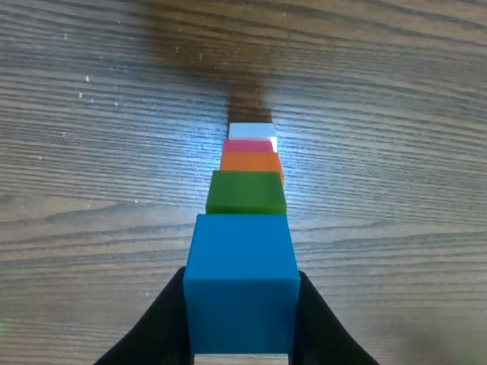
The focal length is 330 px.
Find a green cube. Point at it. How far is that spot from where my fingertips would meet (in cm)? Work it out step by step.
Where the fingertips would meet: pixel (242, 288), depth ≈ 9.9 cm
Green cube: pixel (246, 192), depth ≈ 11.1 cm
Forward = object depth − fingertip depth = 11.1 − 9.9 = 1.2 cm
Right of the fingertips ≈ 0.1 cm
Down from the fingertips ≈ -2.8 cm
Straight-line distance = √(forward² + right² + down²) = √(1.2² + 0.1² + (-2.8)²) = 3.0 cm
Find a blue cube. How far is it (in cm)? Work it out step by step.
Position in the image: (240, 275)
Edge pixels: (184, 283), (299, 283)
Size in the image = 299 − 184 = 115 px
Real size ≈ 2.6 cm
Depth = focal length × real size ÷ size in the image = 330 × 2.6 ÷ 115 = 7.5 cm
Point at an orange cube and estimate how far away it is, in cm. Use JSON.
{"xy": [238, 161], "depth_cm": 13.8}
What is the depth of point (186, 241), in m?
0.235
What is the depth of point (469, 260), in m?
0.245
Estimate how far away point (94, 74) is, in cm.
18.4
